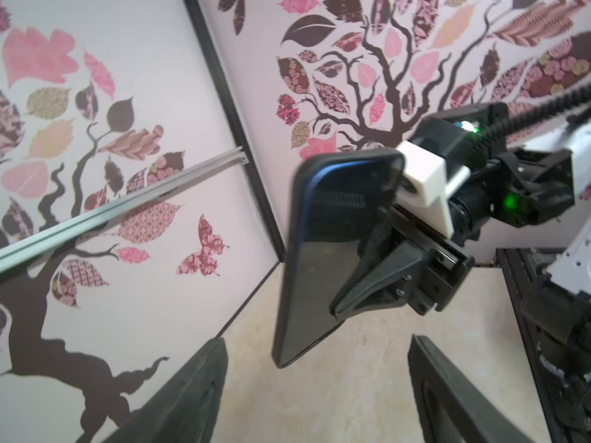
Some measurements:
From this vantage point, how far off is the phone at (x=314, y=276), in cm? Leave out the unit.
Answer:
14.0
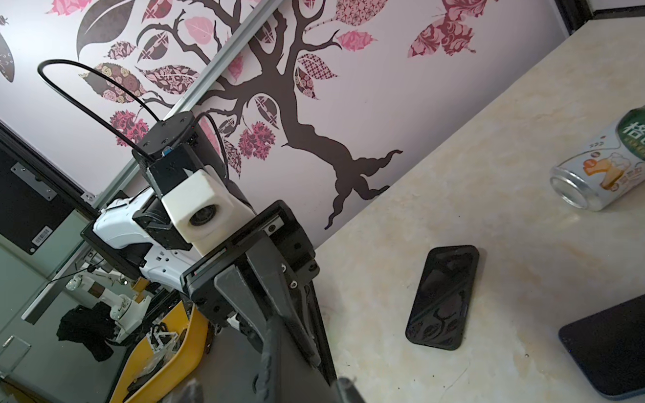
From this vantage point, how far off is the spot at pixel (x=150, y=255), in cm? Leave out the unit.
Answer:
51.8
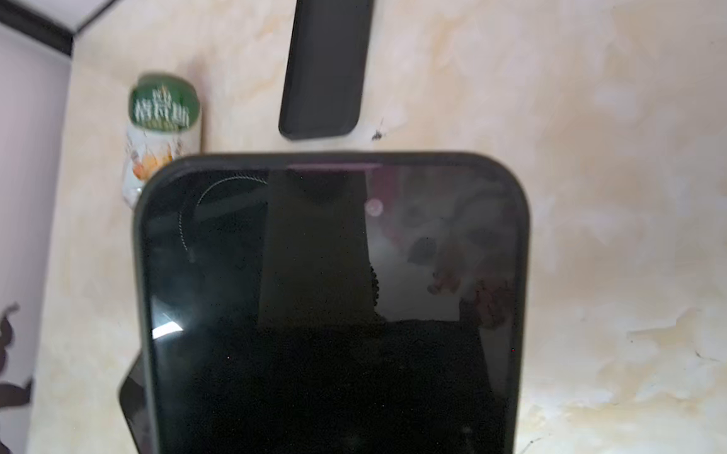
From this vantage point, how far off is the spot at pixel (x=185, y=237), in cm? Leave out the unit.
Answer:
7.4
